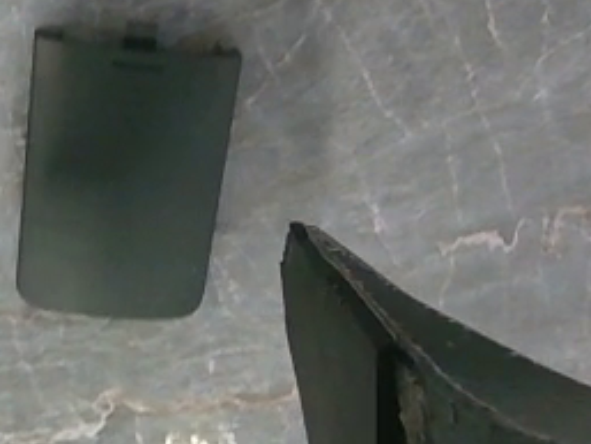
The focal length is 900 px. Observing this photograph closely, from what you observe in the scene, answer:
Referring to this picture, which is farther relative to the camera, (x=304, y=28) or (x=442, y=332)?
(x=304, y=28)

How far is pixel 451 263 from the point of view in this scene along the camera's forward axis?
0.20m

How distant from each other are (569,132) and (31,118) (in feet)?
0.35

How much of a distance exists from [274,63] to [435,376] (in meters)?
0.09

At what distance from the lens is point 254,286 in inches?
7.48

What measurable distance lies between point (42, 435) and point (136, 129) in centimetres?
7.7

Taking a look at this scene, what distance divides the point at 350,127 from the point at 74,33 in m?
0.06

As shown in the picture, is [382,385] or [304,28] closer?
[382,385]

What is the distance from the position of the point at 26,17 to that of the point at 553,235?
116mm

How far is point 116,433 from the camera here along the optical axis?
20.0cm

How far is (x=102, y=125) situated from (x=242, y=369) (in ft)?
0.21

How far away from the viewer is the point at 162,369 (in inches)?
7.67

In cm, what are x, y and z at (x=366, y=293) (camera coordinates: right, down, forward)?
(0.8, 0.9, 11.7)

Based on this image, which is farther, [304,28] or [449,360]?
[304,28]

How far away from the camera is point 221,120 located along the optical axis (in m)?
0.17

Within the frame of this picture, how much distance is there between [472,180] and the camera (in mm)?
189

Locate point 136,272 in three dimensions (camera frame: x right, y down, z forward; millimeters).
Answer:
(-32, 10, 178)

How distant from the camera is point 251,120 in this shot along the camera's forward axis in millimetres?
174

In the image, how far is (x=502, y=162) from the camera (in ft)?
0.62

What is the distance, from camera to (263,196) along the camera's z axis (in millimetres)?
181

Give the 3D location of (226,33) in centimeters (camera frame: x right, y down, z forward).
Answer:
(-1.3, -3.5, 16.5)
